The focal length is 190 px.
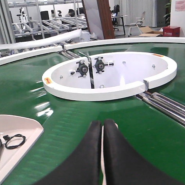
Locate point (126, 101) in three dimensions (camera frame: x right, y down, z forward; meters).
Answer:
(0.121, 0.032, 0.666)

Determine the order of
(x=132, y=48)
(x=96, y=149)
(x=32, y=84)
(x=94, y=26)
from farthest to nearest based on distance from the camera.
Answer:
(x=94, y=26) > (x=132, y=48) > (x=32, y=84) > (x=96, y=149)

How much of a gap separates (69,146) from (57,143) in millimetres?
37

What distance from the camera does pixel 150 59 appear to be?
1066 mm

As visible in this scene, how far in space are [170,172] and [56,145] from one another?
0.274 meters

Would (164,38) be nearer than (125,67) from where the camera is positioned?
No

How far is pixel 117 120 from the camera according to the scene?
1.851ft

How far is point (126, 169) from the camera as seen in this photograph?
0.233ft

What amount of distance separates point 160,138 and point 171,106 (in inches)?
6.80

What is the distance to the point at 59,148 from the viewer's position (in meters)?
0.484

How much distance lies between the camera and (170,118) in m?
0.547

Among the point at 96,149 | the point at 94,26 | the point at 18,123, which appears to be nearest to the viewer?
the point at 96,149

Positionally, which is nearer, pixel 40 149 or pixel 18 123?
pixel 40 149

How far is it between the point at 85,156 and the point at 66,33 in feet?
6.848

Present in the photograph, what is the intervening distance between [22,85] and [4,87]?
85 millimetres

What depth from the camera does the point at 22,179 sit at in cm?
41.2

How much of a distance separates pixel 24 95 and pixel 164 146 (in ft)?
1.926

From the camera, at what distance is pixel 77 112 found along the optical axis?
0.634m

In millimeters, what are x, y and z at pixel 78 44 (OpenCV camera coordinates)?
(-124, -421, 1648)

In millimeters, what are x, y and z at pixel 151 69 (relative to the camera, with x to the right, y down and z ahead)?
(336, -131, 1068)

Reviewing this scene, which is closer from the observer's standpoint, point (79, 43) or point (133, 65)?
point (133, 65)

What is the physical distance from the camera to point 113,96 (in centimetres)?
67.0

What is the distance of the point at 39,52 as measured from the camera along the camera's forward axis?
58.36 inches
